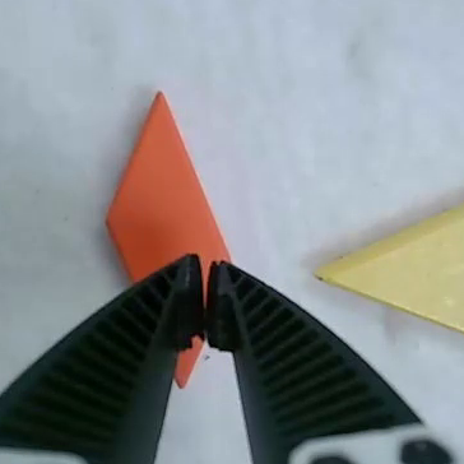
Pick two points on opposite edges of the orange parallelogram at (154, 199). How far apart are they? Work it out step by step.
Real size ≈ 2.6 cm
Edge pixels: (106, 219), (199, 181)
Apparent size = sqrt((199 - 106)^2 + (219 - 181)^2) = 100 px
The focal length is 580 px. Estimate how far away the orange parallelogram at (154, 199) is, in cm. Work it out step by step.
Distance = focal length * real size / apparent size = 580 * 2.6 / 100 = 15.1 cm
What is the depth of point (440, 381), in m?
0.167
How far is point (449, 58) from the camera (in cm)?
15.7
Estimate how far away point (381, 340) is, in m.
0.165
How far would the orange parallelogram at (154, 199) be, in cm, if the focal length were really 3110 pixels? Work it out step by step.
Distance = focal length * real size / apparent size = 3110 * 2.6 / 100 = 80.9 cm
